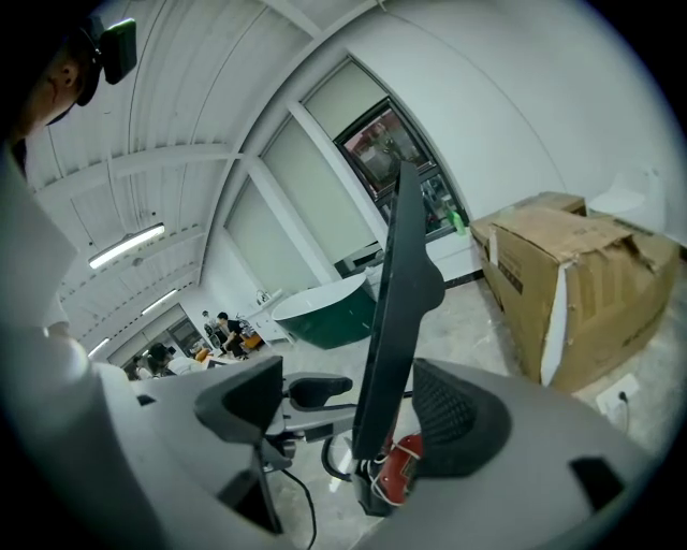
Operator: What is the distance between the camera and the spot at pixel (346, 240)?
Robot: 1.85 m
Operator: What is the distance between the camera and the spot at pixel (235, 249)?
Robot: 2.84 m
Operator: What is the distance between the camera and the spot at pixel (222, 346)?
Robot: 3.16 m
